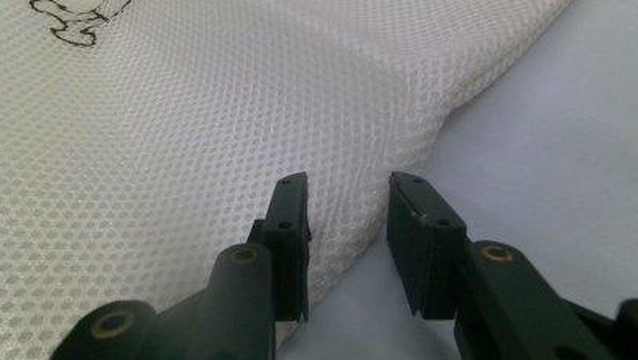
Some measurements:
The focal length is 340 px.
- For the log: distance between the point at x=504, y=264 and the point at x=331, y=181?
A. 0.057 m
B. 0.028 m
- A
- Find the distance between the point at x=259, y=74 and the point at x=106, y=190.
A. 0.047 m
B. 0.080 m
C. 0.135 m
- B
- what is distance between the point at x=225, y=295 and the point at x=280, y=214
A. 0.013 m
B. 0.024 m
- B
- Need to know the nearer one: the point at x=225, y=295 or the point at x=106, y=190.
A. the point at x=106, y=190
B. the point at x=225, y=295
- B
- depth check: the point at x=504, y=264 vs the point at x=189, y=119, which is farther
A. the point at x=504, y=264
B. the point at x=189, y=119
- B
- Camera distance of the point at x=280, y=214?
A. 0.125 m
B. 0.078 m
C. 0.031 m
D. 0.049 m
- B
